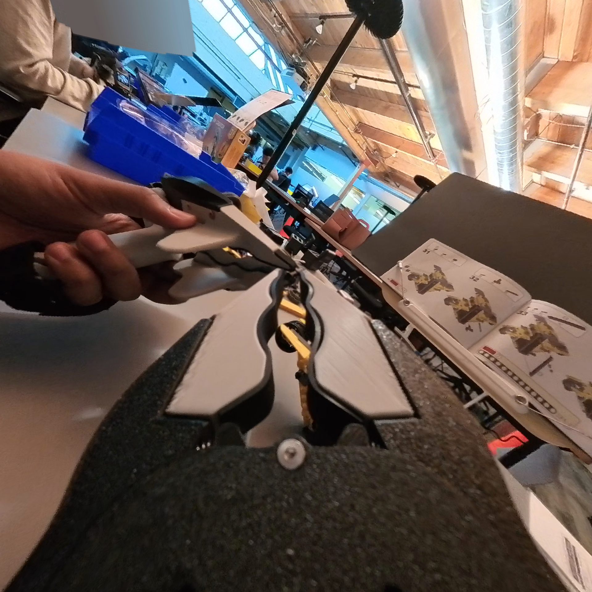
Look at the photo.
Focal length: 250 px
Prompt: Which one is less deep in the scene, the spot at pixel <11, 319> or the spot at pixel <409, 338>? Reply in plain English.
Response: The spot at pixel <11, 319> sits closer.

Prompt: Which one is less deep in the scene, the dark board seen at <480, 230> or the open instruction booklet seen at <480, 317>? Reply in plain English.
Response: The open instruction booklet sits closer.

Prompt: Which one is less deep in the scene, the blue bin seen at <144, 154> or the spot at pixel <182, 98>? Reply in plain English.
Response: The blue bin seen at <144, 154> sits closer.

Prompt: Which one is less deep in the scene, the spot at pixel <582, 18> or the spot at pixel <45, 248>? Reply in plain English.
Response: The spot at pixel <45, 248> sits closer.

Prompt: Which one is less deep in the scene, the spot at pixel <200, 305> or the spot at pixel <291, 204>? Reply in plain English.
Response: The spot at pixel <200, 305> sits closer.

